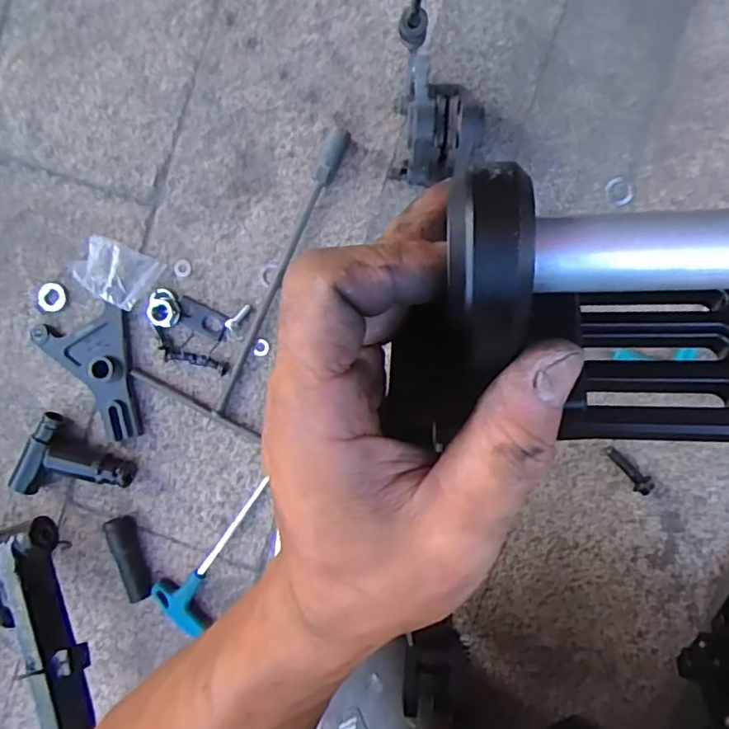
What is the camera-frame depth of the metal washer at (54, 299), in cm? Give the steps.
Edge pixels: (36, 298), (68, 298)
Actual span parallel to the image plane ≈ 3.1 cm
Span in the image = 68 − 36 = 32 px
Focal length ≈ 580 px
Depth = focal length × actual span / span in the image = 580 × 3.1 / 32 = 56.2 cm
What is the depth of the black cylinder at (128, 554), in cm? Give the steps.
Edge pixels: (116, 517), (142, 600)
Actual span parallel to the image plane ≈ 8.2 cm
Span in the image = √((142 − 116)² + (600 − 517)²) = 87 px
Depth = focal length × actual span / span in the image = 580 × 8.2 / 87 = 54.7 cm
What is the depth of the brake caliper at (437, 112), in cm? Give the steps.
Edge pixels: (422, 56), (423, 187)
Actual span parallel to the image plane ≈ 11.0 cm
Span in the image = √((423 − 422)² + (187 − 56)²) = 131 px
Depth = focal length × actual span / span in the image = 580 × 11.0 / 131 = 48.7 cm
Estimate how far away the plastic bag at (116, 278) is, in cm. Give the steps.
Edge pixels: (75, 261), (146, 294)
Actual span parallel to the image plane ≈ 7.2 cm
Span in the image = √((146 − 75)² + (294 − 261)²) = 78 px
Depth = focal length × actual span / span in the image = 580 × 7.2 / 78 = 53.5 cm
